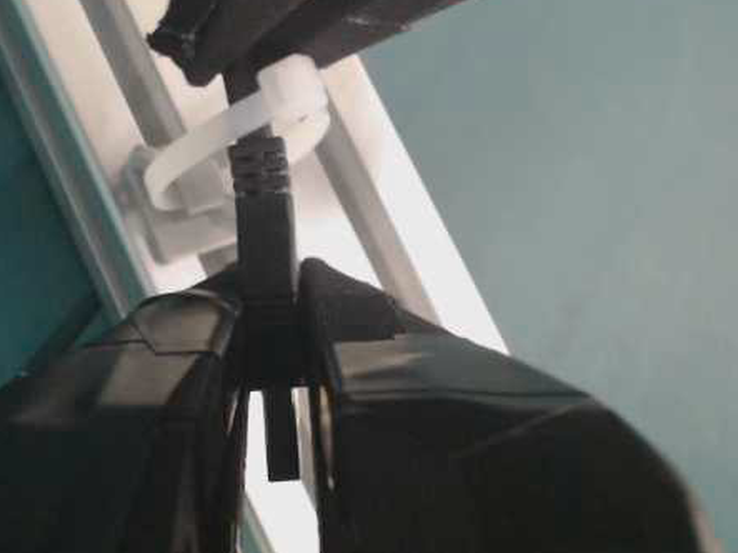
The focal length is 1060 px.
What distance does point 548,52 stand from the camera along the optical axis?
250mm

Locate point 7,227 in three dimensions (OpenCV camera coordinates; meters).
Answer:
(-0.065, -0.009, 0.186)

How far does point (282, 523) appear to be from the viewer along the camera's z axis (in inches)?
6.75

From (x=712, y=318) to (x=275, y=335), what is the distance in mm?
132

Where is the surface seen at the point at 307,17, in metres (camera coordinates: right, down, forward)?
(-0.007, -0.031, 0.126)

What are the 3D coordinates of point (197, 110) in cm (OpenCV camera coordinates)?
(-2.9, -2.8, 17.8)

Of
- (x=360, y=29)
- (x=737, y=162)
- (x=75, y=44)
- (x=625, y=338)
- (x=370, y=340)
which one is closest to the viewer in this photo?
(x=370, y=340)

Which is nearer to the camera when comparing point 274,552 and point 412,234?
point 274,552

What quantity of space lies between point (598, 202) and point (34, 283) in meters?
0.127

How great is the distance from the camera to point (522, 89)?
24.4cm

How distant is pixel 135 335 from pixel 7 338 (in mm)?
84

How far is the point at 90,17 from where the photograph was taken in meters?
0.180

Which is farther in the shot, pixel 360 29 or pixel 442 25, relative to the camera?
pixel 442 25

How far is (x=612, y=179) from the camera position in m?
0.247

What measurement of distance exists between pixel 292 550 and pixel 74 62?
0.088m

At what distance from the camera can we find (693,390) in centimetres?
23.9

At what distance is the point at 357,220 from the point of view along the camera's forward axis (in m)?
0.196

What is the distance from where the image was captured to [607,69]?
0.256 metres

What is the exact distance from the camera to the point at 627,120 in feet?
0.834

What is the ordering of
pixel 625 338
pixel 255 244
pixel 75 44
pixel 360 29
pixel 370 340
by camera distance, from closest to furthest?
pixel 370 340 → pixel 360 29 → pixel 255 244 → pixel 75 44 → pixel 625 338

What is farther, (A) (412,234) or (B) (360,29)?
(A) (412,234)

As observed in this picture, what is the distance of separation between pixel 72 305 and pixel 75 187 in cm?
2.2
